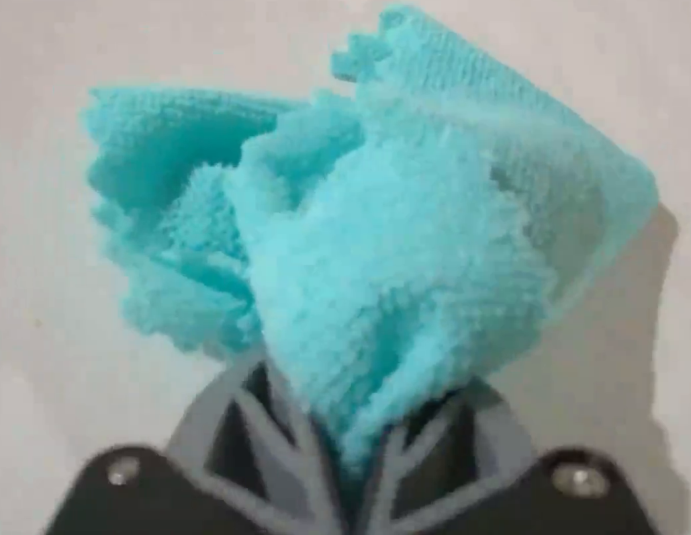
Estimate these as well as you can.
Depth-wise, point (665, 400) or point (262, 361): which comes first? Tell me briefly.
I'd say point (262, 361).

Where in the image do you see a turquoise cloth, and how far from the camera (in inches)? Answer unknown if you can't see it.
(349, 220), 3.6 in

